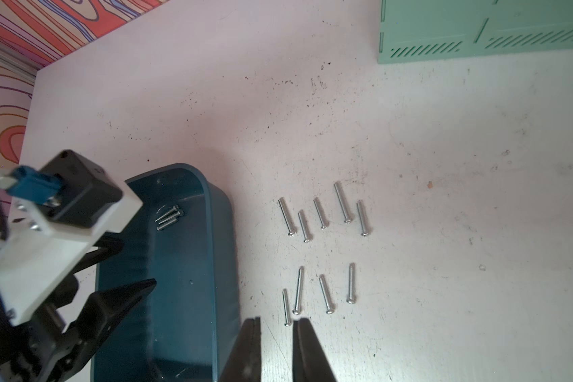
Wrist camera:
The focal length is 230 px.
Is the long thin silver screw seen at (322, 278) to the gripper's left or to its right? right
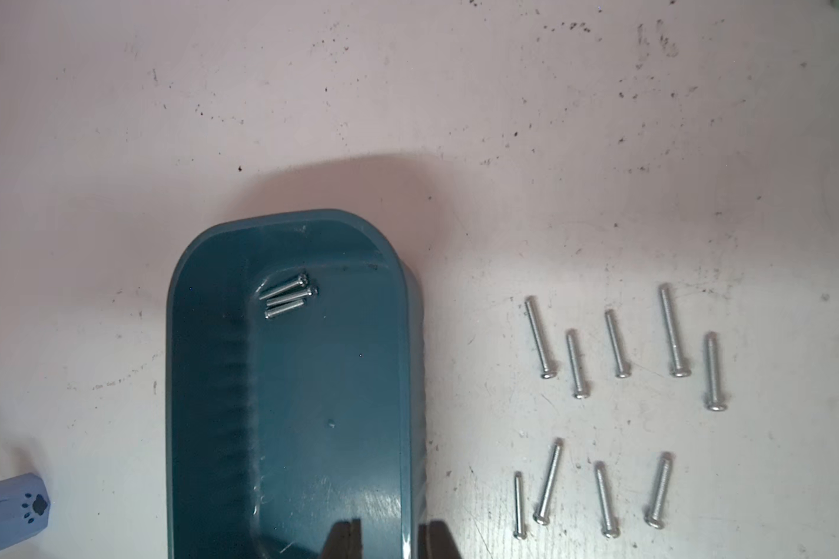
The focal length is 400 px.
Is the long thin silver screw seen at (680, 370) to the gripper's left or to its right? right
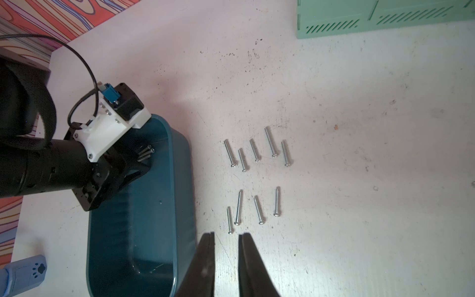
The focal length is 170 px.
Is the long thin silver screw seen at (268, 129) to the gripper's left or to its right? right
